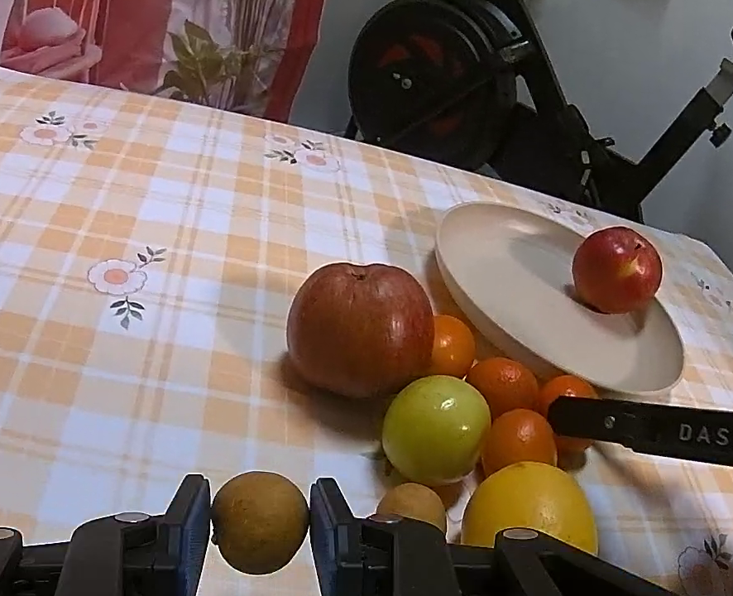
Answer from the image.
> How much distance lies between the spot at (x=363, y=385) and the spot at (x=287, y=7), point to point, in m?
approx. 0.888 m
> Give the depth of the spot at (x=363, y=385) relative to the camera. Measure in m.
approx. 0.263 m
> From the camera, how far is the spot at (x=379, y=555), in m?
approx. 0.105 m
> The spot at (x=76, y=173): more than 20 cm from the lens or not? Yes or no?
yes
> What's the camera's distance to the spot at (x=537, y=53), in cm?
approx. 129.7 cm
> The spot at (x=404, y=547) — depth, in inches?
approx. 3.7 in
